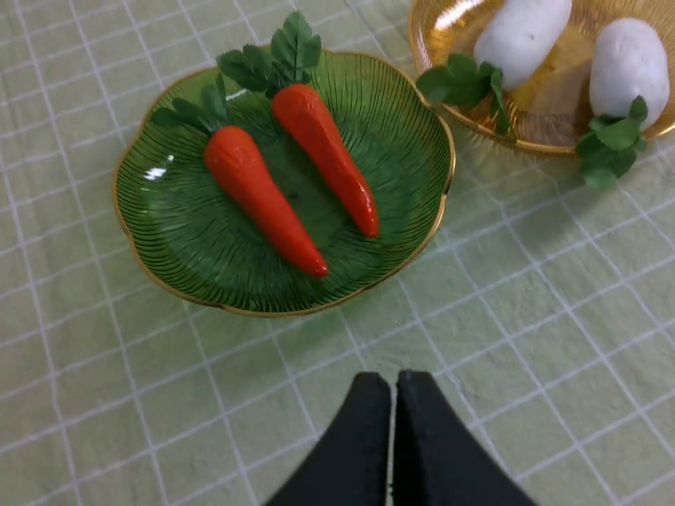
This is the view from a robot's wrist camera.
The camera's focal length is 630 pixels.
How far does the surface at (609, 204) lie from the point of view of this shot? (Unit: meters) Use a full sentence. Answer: The surface at (609, 204) lies at roughly 0.469 m from the camera.
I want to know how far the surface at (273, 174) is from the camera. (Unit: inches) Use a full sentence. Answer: From where the picture was taken, the surface at (273, 174) is about 20.0 in away.
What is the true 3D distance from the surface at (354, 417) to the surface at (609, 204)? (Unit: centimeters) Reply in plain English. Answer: Straight-line distance, the surface at (354, 417) to the surface at (609, 204): 43.0 cm.
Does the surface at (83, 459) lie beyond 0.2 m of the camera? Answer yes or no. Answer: Yes
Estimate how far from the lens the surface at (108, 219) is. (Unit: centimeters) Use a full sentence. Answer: The depth of the surface at (108, 219) is 50.3 cm.
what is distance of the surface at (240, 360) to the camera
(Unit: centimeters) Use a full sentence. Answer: The depth of the surface at (240, 360) is 43.1 cm.
